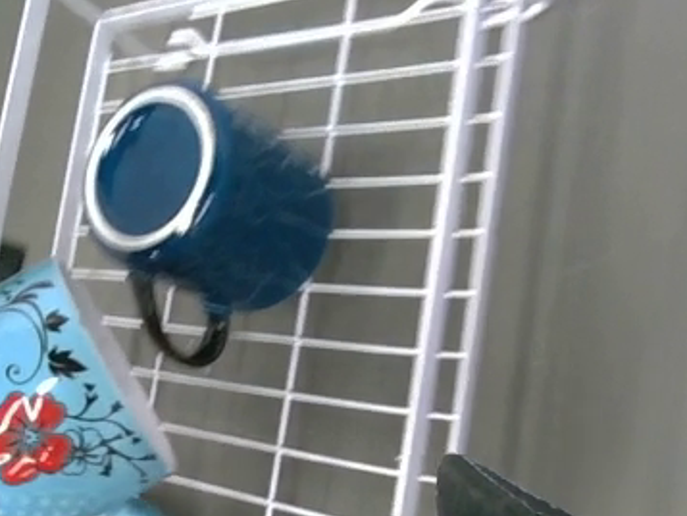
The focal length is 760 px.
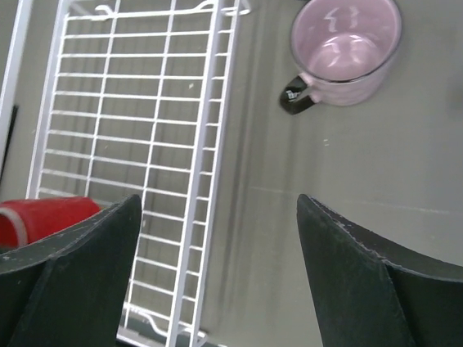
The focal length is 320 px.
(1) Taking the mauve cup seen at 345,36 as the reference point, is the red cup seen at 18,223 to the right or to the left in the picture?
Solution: left
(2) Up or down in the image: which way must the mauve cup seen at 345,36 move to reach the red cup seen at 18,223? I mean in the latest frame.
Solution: down
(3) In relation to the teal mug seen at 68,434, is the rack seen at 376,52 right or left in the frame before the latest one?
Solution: right
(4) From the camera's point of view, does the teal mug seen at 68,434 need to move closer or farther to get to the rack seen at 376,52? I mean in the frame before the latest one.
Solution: farther
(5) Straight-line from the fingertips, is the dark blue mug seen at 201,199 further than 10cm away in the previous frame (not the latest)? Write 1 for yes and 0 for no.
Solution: 1
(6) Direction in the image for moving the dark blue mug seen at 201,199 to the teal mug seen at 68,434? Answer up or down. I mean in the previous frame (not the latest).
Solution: down
